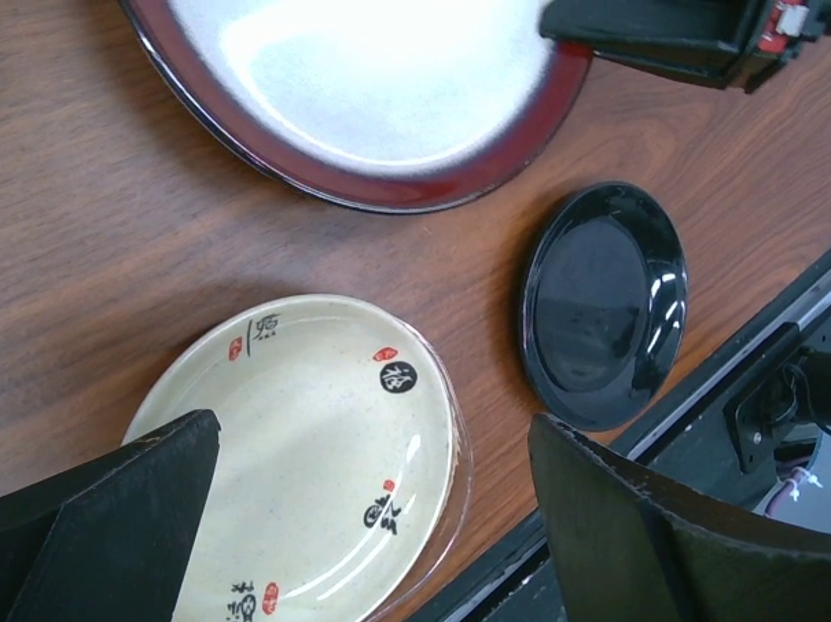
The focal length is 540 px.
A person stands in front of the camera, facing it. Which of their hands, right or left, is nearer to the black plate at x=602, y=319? left
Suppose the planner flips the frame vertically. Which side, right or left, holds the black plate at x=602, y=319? right
